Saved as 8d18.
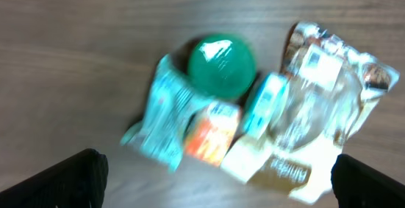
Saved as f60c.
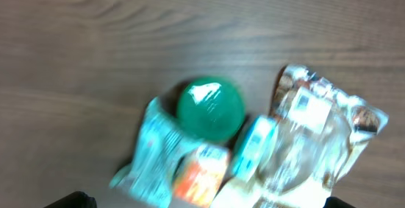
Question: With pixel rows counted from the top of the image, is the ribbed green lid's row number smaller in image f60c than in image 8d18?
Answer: no

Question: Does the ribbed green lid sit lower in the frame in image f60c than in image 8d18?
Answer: yes

